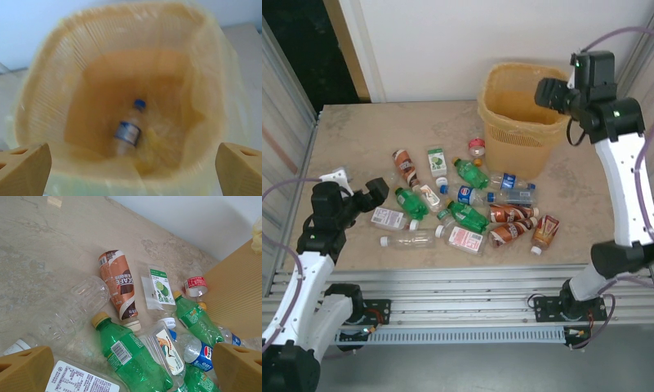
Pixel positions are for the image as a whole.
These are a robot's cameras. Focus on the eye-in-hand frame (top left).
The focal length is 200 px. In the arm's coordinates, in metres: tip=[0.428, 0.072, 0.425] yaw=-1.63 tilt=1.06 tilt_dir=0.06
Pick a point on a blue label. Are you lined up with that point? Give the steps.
Blue label: at (128, 133)
Going straight down, the gripper lands at: (159, 180)
Error right in the image: about -0.088 m
Error up in the image: about 0.123 m
Image right, in the arm's axes = (cos(yaw), sin(yaw)) = (cos(-1.63), sin(-1.63)) = (-0.059, -0.998)
Image up, in the arm's axes = (-sin(yaw), cos(yaw)) = (0.998, -0.059)
Move = error right * image right + error up * image up = -0.088 * (-0.059, -0.998) + 0.123 * (0.998, -0.059) = (0.128, 0.081) m
New position = tip + move = (0.428, 0.072) + (0.128, 0.081) = (0.556, 0.153) m
Length of the move = sqrt(0.128^2 + 0.081^2) = 0.151 m
Lined up (within 0.02 m)? 0.151 >= 0.02, so no
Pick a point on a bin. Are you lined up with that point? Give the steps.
Bin: at (40, 90)
Going straight down, the gripper lands at: (159, 180)
Error right in the image: about -0.167 m
Error up in the image: about 0.122 m
Image right, in the arm's axes = (cos(yaw), sin(yaw)) = (cos(-1.63), sin(-1.63)) = (-0.059, -0.998)
Image up, in the arm's axes = (-sin(yaw), cos(yaw)) = (0.998, -0.059)
Move = error right * image right + error up * image up = -0.167 * (-0.059, -0.998) + 0.122 * (0.998, -0.059) = (0.132, 0.159) m
New position = tip + move = (0.428, 0.072) + (0.132, 0.159) = (0.560, 0.231) m
Length of the move = sqrt(0.132^2 + 0.159^2) = 0.207 m
Lined up (within 0.02 m)? 0.207 >= 0.02, so no
